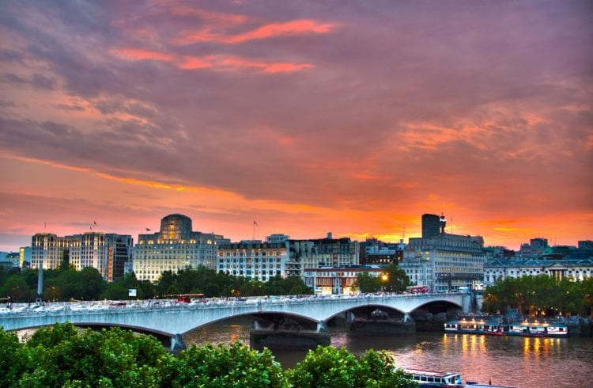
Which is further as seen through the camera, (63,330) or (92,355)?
(63,330)

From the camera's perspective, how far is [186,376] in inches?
1282

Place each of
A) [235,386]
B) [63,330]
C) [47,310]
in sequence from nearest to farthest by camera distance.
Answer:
[235,386] < [63,330] < [47,310]

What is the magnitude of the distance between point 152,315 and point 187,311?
5508mm

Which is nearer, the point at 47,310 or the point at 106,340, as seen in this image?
the point at 106,340

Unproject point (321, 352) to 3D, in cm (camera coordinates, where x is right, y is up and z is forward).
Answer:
(119, -757, 3472)

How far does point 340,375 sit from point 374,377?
2333 mm

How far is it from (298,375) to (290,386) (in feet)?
6.51

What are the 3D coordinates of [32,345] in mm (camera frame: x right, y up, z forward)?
(-15400, -8817, 42312)

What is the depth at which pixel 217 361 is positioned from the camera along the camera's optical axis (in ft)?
107

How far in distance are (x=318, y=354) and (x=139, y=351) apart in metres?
11.8

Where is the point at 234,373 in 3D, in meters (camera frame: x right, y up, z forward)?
(-2.69, -7.76, 31.50)

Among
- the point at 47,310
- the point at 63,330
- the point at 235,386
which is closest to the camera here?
the point at 235,386

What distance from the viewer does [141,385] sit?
33.2m

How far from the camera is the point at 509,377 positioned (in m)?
73.4

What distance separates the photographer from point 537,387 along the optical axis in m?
68.2

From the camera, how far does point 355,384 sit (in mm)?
33531

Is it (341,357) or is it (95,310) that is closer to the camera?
(341,357)

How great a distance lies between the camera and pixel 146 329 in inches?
2820

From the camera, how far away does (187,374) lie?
107 ft

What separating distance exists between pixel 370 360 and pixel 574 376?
48001mm

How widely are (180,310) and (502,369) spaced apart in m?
35.5

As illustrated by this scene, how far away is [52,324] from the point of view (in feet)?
206
